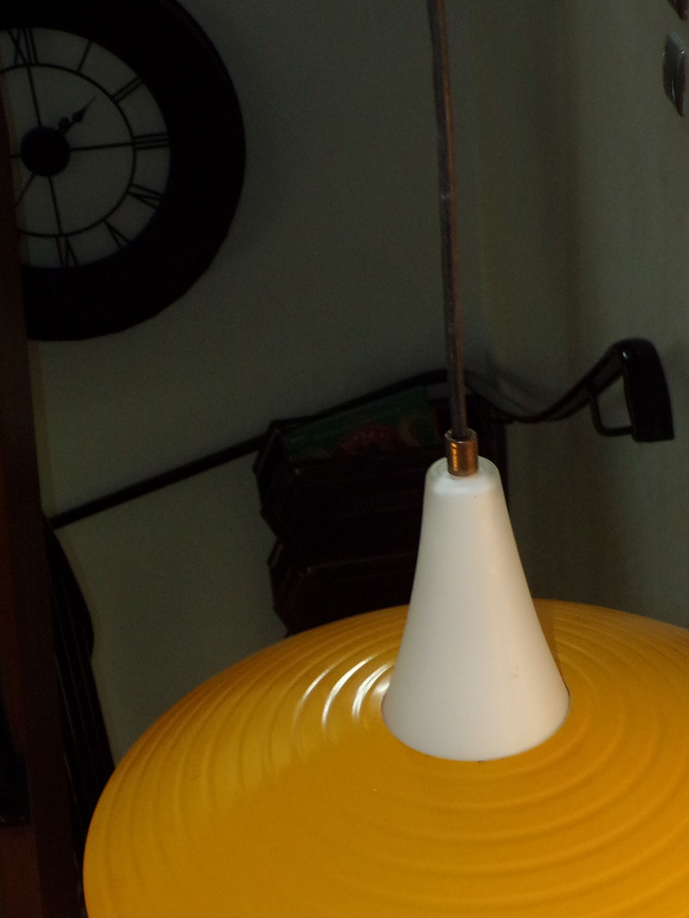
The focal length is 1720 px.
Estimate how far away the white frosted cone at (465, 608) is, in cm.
74.5
